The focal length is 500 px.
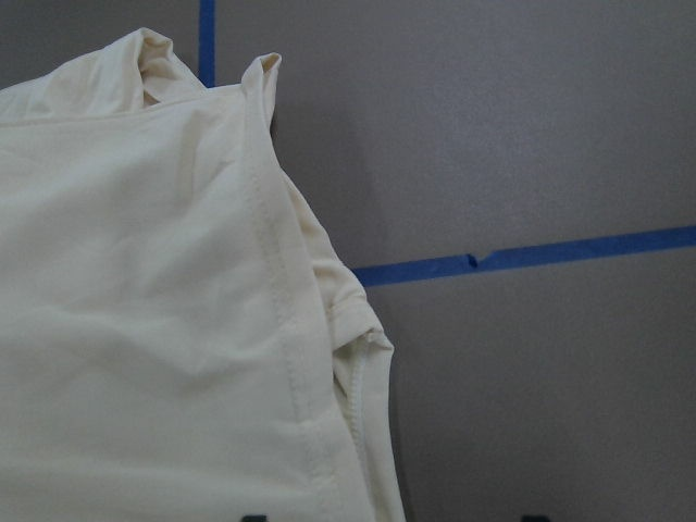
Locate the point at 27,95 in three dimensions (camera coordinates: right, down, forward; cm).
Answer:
(-18.8, -9.6, 29.4)

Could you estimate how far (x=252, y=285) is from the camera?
0.741 ft

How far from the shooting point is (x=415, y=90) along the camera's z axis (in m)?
0.28

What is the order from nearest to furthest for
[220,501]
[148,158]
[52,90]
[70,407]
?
[220,501] < [70,407] < [148,158] < [52,90]

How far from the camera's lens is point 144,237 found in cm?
24.5

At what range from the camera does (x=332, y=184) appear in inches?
10.30

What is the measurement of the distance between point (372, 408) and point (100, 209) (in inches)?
6.59

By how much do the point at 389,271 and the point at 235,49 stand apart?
6.72 inches

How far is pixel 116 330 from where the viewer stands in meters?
0.22

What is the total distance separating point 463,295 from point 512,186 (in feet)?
0.21

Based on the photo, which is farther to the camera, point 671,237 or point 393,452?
point 671,237

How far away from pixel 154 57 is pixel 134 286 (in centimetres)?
14.5

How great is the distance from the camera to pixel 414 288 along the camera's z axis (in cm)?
23.6

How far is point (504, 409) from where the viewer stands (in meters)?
0.21

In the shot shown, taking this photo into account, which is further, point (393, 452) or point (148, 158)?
point (148, 158)

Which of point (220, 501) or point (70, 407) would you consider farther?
point (70, 407)

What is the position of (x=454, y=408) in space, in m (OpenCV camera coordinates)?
(0.045, 0.064, 0.215)

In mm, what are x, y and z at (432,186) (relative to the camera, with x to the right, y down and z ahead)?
(42, -37, 255)

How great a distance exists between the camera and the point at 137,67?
28.3cm

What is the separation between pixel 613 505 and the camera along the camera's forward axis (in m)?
0.20

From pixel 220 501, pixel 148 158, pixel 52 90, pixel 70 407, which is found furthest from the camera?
pixel 52 90

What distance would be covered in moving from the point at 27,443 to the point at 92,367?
0.04 m

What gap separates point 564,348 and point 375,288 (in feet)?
0.29
